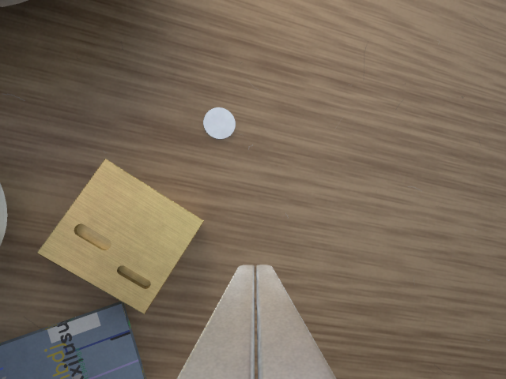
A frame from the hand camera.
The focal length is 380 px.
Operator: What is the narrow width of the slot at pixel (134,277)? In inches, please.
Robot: Approx. 0.2 inches
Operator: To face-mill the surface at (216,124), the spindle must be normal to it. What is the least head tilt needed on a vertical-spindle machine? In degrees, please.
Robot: Approx. 0 degrees
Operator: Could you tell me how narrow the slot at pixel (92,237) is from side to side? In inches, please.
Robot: Approx. 0.3 inches
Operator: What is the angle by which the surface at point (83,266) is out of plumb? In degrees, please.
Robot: Approx. 90 degrees
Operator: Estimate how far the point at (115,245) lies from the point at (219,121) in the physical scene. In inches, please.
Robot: Approx. 4.6 inches
